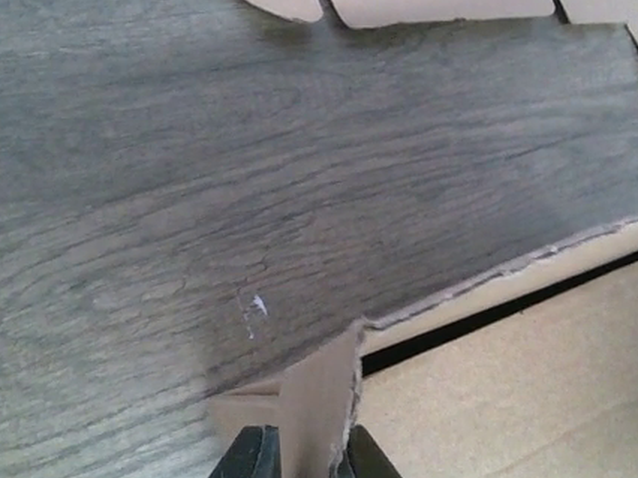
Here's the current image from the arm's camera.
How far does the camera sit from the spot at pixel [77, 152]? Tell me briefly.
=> From the lens, the spot at pixel [77, 152] is about 0.312 metres away.
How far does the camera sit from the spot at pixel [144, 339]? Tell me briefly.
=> From the lens, the spot at pixel [144, 339] is about 0.295 metres away.
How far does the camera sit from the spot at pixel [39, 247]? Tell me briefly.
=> From the lens, the spot at pixel [39, 247] is about 0.293 metres away.
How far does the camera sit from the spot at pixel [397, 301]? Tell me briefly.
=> From the lens, the spot at pixel [397, 301] is about 0.338 metres away.
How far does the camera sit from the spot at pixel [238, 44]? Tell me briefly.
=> From the lens, the spot at pixel [238, 44] is about 0.356 metres away.
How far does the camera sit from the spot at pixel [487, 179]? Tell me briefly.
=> From the lens, the spot at pixel [487, 179] is about 0.378 metres away.
